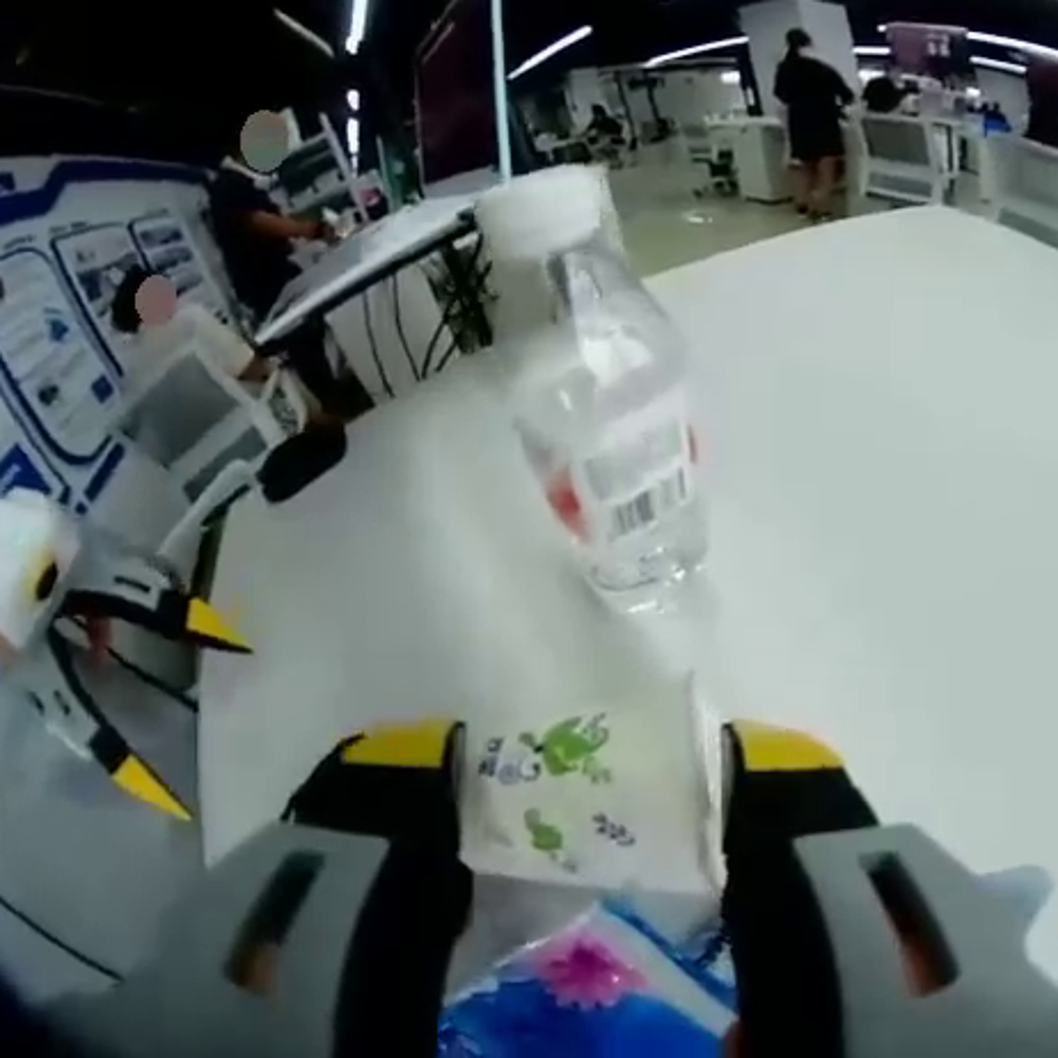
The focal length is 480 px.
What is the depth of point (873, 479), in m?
0.226
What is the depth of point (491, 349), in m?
0.452
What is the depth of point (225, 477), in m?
0.821
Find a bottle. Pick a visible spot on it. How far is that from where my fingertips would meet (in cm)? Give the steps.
Where the fingertips would meet: pixel (625, 712), depth ≈ 12.8 cm
Bottle: pixel (594, 365), depth ≈ 12.2 cm
Forward = object depth - fingertip depth = 12.2 - 12.8 = -0.6 cm
Right of the fingertips ≈ -0.9 cm
Down from the fingertips ≈ -9.5 cm
Straight-line distance = √(forward² + right² + down²) = √((-0.6)² + (-0.9)² + (-9.5)²) = 9.6 cm
